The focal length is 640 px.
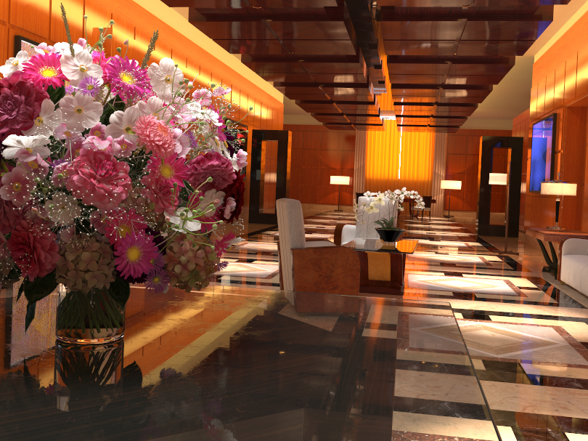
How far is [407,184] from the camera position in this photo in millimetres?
27699

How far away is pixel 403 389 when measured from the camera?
3.70 ft

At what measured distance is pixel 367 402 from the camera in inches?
41.2

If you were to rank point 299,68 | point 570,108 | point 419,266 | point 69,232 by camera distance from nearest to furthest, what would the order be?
point 69,232, point 419,266, point 570,108, point 299,68

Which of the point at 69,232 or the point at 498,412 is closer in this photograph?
the point at 69,232

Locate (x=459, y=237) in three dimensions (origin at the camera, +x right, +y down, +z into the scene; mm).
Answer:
(3877, 405, 15074)

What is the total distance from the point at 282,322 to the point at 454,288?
5920 mm

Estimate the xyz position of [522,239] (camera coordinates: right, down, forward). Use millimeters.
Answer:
(5487, 451, 15505)

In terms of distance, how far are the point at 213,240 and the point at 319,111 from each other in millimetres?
8489

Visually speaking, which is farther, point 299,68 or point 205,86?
point 205,86

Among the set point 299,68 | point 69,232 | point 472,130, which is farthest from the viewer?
point 472,130

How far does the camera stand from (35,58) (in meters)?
1.15

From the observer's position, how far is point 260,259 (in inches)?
364

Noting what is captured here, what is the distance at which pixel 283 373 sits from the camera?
3.90 feet

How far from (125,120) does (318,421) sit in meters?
0.63

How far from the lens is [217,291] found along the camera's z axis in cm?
202

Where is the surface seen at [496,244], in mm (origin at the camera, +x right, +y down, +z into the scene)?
(4272, 504, 13635)

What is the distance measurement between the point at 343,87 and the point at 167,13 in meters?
4.52

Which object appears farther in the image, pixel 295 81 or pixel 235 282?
pixel 295 81

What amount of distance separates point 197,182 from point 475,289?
6443 mm

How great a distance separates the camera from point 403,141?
27629mm

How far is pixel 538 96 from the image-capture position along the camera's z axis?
1340cm

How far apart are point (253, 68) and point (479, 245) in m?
5.81
